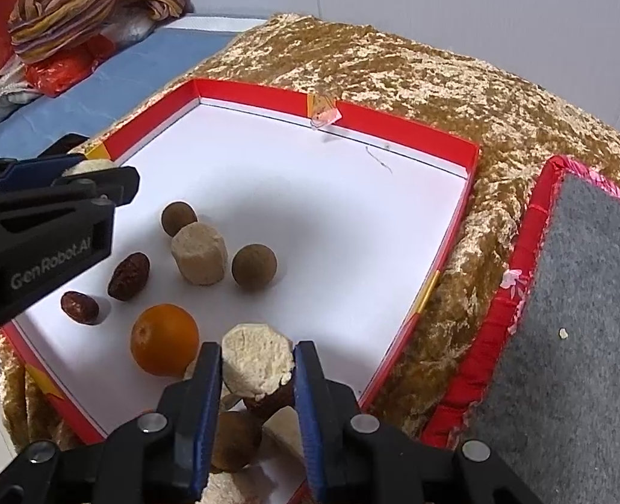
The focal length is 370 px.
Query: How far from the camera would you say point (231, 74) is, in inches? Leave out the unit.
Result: 14.3
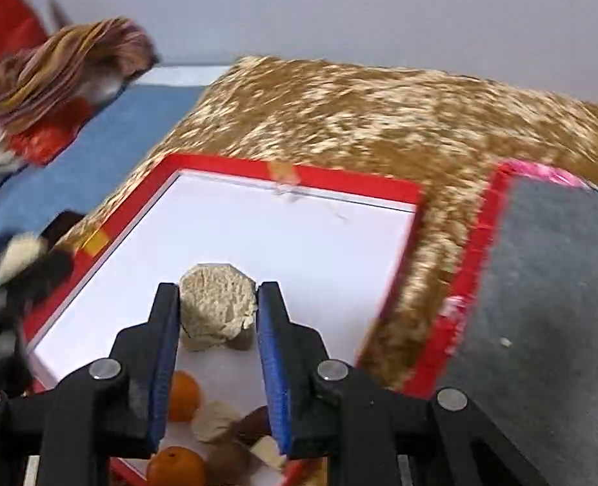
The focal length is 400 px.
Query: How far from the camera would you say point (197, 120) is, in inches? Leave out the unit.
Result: 18.4
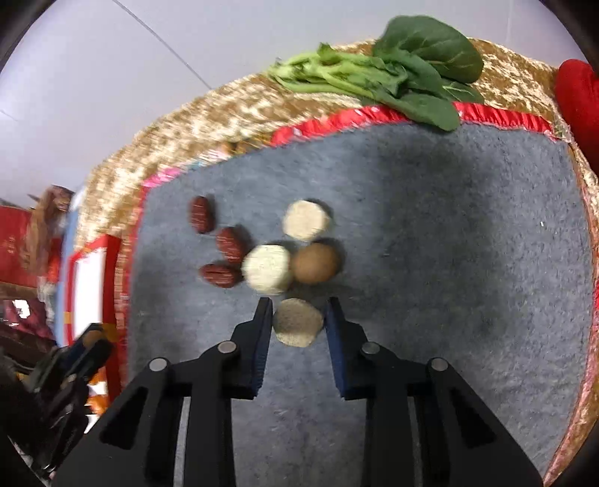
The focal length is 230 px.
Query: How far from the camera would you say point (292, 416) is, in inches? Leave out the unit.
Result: 4.7
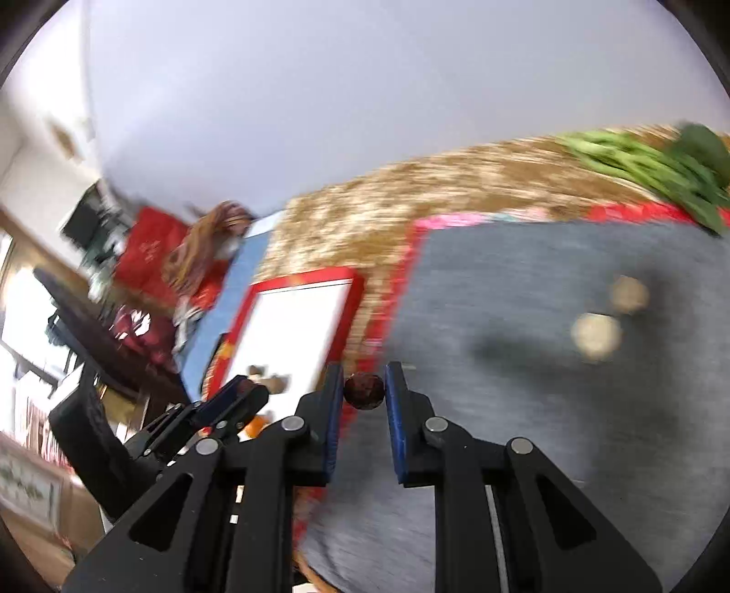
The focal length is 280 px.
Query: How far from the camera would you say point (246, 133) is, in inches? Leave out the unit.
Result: 16.5
